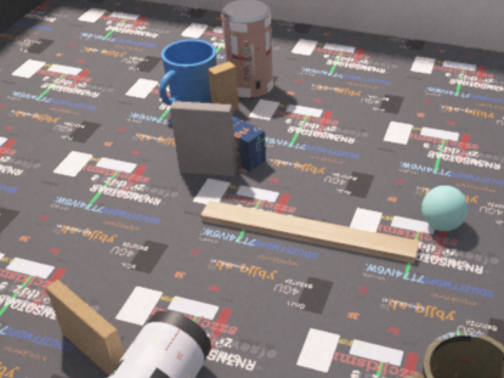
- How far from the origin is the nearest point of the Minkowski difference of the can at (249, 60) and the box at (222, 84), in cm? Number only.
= 1.5
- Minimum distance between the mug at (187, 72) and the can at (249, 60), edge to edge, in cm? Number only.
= 1.3
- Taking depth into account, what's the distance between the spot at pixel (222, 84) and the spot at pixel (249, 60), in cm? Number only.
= 5.3
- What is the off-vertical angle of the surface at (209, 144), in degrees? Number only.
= 0
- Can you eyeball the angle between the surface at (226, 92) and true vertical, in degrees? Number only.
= 0
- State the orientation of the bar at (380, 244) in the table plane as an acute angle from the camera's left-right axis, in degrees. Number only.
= 19
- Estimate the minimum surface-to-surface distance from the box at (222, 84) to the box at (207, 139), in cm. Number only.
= 11.3
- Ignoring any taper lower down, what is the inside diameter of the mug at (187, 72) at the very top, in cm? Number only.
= 6.7
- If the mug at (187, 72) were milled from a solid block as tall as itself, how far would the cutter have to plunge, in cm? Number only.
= 6.4
